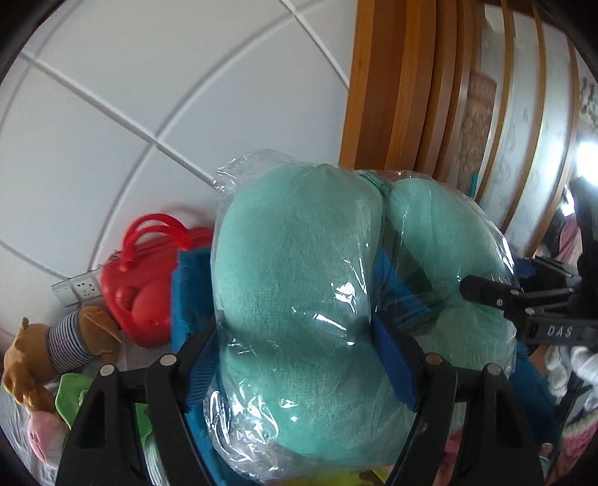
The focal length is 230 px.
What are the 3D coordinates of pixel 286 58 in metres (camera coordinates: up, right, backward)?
(0.425, -0.024, -0.373)

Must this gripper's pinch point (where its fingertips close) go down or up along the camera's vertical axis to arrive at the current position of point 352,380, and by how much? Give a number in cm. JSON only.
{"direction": "down", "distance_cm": 2.7}

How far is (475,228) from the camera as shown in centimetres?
14.7

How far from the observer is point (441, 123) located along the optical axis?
0.512 meters

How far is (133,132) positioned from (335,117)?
1.584 feet

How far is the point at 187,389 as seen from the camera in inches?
2.50

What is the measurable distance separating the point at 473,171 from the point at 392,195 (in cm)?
95.5

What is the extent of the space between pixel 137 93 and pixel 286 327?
477mm

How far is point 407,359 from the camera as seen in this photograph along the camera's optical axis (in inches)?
2.90

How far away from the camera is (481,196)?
93.8 centimetres

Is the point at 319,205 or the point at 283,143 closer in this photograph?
the point at 319,205

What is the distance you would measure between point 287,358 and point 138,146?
18.50 inches

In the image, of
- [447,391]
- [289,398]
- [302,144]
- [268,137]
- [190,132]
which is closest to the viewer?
[447,391]

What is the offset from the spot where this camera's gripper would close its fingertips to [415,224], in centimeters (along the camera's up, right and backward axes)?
(5.7, 9.8, -4.1)

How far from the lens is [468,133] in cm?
66.5

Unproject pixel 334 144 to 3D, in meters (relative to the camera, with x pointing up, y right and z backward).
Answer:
(0.293, 0.100, -0.577)

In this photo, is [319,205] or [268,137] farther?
[268,137]

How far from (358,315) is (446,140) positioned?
0.782 meters

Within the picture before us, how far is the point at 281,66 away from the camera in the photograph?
381mm

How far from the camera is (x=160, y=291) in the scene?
37.9 centimetres

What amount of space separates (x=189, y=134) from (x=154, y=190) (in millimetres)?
142

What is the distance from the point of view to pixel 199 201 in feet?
1.593

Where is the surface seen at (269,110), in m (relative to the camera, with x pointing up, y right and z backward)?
(0.315, -0.063, -0.438)

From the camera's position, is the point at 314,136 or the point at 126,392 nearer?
the point at 126,392

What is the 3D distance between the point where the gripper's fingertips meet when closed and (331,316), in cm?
3.1

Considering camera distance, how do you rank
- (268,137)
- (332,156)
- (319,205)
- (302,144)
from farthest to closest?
1. (332,156)
2. (302,144)
3. (268,137)
4. (319,205)

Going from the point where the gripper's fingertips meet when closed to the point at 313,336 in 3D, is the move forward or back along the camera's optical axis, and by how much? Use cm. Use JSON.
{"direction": "back", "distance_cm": 2.9}
